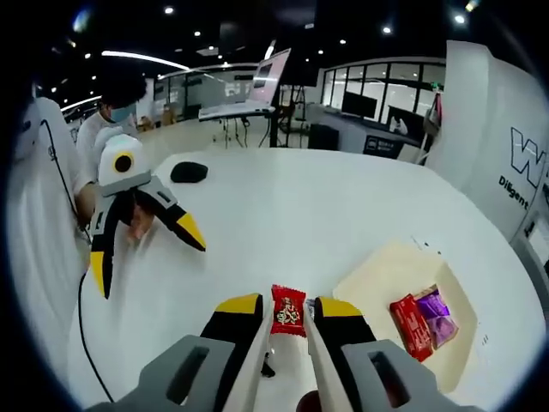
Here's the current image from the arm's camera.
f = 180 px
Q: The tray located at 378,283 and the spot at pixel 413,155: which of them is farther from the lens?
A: spot at pixel 413,155
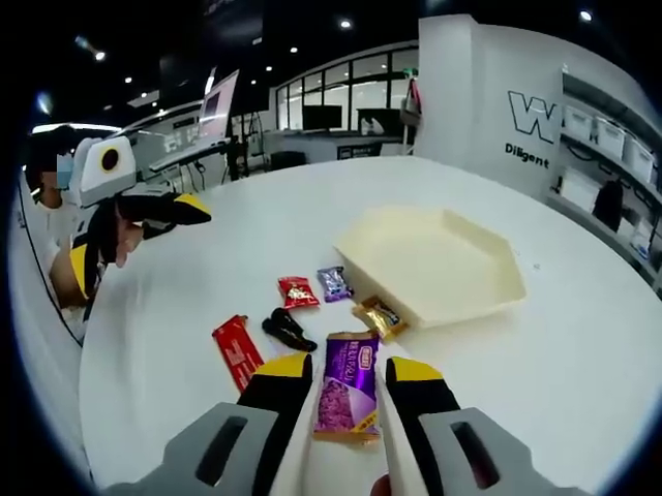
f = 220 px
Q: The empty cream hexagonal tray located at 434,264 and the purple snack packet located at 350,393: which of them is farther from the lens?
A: empty cream hexagonal tray
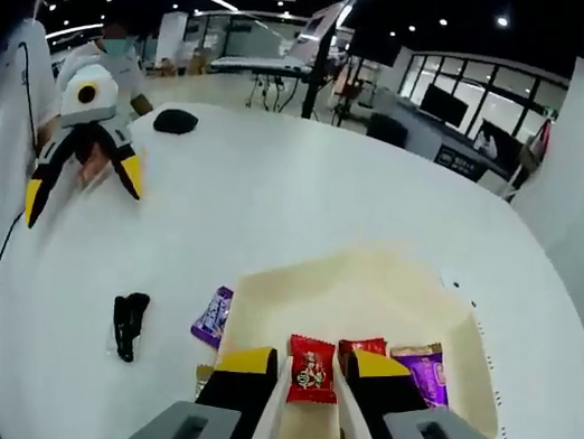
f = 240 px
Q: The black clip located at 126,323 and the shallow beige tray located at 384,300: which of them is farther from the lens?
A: shallow beige tray
